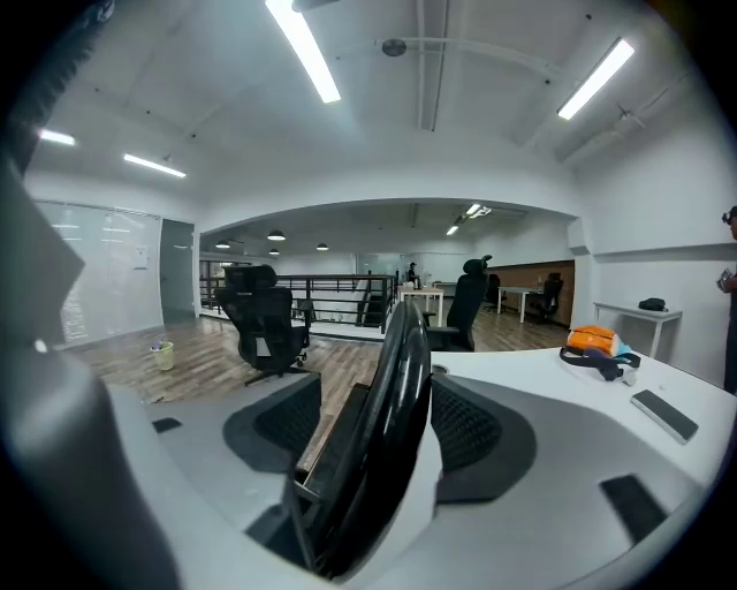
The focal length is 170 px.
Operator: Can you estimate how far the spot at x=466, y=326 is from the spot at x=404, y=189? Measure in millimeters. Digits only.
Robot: 2151
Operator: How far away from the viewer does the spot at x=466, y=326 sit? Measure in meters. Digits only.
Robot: 1.237
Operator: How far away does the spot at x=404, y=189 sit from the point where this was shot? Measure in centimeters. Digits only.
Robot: 237.4
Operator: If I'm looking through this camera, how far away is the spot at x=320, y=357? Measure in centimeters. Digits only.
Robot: 204.6
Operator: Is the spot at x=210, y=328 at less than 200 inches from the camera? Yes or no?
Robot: yes
